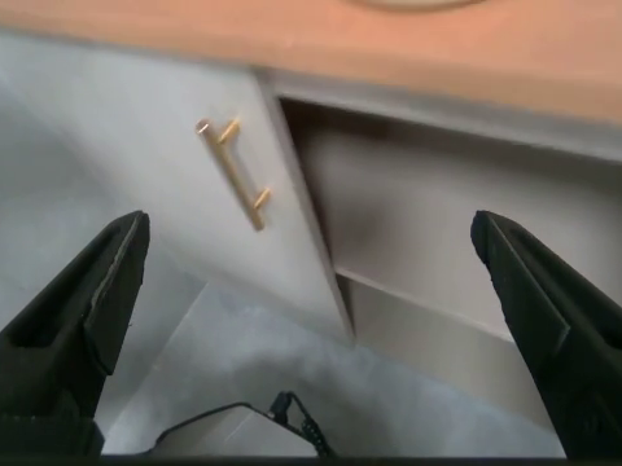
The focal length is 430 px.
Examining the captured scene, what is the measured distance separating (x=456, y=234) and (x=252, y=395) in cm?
62.5

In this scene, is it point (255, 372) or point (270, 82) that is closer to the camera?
point (270, 82)

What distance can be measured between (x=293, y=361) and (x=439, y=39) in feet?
2.757

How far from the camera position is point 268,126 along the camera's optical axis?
0.319 meters

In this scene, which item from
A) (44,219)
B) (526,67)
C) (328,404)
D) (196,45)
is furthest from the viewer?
(328,404)

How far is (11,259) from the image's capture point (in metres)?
0.611

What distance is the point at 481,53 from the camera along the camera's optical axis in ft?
0.550

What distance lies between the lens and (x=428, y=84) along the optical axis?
0.176 metres

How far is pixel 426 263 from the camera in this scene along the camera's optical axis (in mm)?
485

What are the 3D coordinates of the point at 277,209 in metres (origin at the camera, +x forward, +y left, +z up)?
(0.428, 0.034, 0.024)

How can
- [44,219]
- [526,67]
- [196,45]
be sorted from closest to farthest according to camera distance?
[526,67] → [196,45] → [44,219]

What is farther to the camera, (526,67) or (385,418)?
(385,418)

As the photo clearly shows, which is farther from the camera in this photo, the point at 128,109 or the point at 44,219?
the point at 44,219

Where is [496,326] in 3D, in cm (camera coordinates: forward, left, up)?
(44.3, -18.8, -9.6)

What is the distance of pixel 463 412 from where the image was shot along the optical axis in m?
0.826

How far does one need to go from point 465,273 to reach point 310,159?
25.9 cm

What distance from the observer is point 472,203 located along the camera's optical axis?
1.662ft

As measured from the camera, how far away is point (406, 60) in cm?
17.5

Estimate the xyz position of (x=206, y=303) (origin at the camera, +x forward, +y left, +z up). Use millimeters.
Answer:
(1035, 260, -175)

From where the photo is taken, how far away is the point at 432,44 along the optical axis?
17.6cm

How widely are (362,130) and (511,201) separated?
0.216m

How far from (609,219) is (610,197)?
0.029 meters

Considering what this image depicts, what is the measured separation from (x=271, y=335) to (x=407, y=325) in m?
0.370
